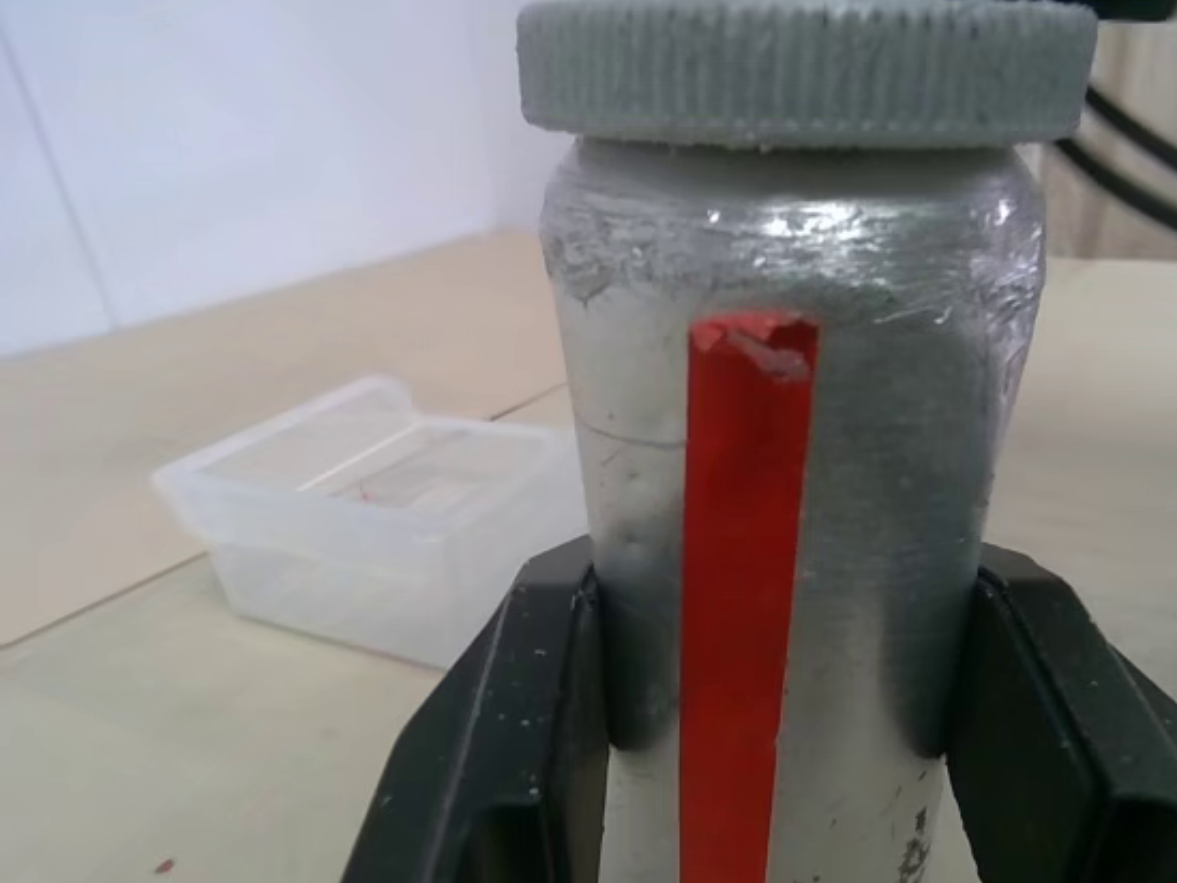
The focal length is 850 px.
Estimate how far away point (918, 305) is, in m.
0.06
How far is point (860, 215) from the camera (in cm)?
6.1
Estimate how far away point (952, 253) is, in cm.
6.2
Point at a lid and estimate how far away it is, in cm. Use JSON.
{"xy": [745, 69], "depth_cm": 5.7}
